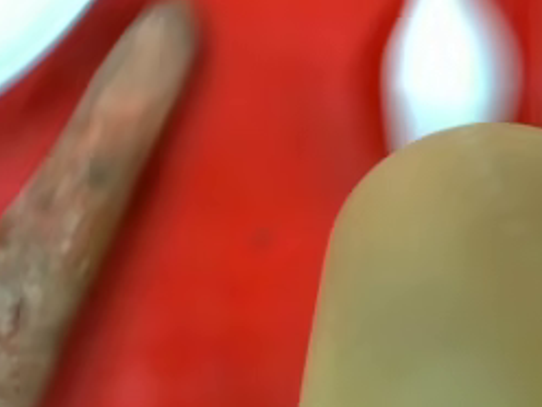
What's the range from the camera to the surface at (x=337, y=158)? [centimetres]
18.3 centimeters
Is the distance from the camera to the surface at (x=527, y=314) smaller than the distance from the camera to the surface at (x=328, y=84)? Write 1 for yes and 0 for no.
1
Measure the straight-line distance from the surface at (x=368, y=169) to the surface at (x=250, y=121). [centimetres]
3.4 centimeters
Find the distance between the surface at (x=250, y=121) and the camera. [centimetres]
17.7 centimeters
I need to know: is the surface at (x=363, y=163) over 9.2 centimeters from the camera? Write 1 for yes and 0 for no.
1
